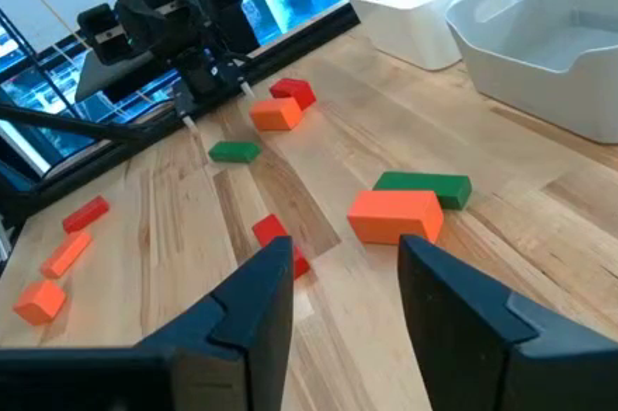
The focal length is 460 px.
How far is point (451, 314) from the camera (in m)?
0.075
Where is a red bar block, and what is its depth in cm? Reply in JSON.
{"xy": [268, 225], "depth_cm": 40.3}
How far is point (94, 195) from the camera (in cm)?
68.8
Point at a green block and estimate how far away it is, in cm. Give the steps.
Position in the image: (450, 187)
Edges: (374, 187), (471, 193)
Span in the image = √((471 − 374)² + (193 − 187)²) = 97 px
Physical span ≈ 7.8 cm
Distance from the camera = focal length × physical span / span in the image = 460 × 7.8 / 97 = 37.0 cm
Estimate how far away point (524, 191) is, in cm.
32.5
